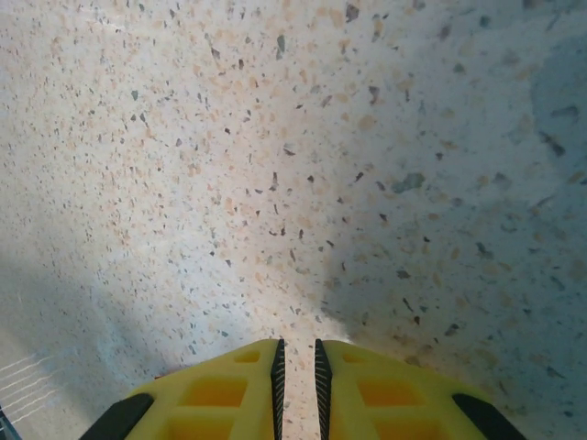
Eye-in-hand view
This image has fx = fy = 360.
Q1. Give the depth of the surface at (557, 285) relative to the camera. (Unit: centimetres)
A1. Maybe 6.5 cm.

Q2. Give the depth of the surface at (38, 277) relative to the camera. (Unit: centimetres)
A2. Maybe 27.8 cm.

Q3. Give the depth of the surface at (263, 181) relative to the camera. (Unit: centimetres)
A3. Maybe 10.4 cm.

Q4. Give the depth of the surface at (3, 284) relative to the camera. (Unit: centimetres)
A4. Maybe 36.5 cm.

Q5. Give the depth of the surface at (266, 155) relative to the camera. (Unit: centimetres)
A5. Maybe 10.1 cm.

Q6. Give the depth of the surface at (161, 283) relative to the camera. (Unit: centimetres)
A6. Maybe 15.6 cm.

